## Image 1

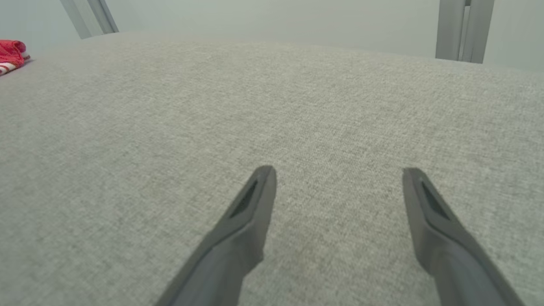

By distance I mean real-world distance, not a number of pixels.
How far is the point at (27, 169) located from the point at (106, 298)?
about 115 millimetres
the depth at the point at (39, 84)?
about 307 millimetres
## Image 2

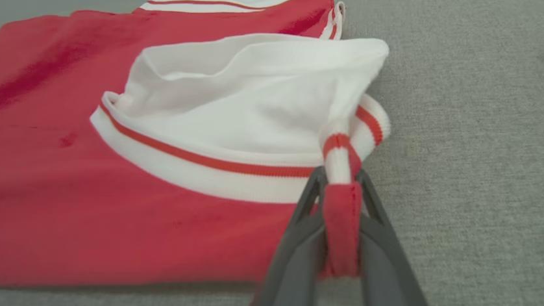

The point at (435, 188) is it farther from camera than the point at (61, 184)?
no
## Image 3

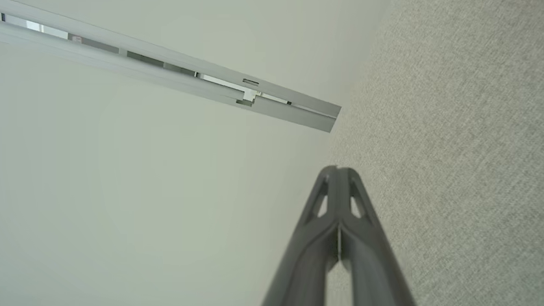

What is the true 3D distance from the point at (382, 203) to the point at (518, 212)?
about 119 millimetres
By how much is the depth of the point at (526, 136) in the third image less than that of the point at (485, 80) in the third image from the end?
34 millimetres
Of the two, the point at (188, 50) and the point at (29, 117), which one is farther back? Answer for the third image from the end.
the point at (188, 50)
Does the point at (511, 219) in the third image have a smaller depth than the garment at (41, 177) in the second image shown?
yes
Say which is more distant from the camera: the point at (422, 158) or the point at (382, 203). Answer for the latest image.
the point at (382, 203)
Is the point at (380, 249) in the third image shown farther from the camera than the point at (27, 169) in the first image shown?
no
